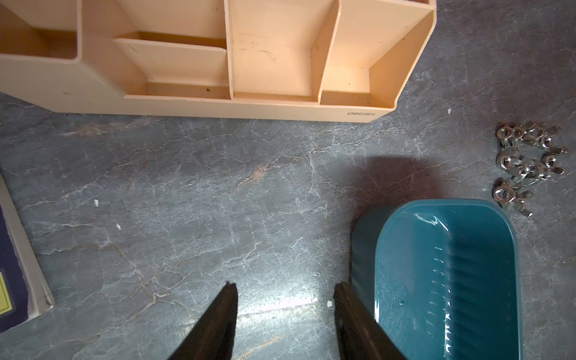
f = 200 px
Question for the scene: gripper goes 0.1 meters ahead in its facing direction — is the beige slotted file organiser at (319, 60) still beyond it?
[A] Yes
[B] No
A

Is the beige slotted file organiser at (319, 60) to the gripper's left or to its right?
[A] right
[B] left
A

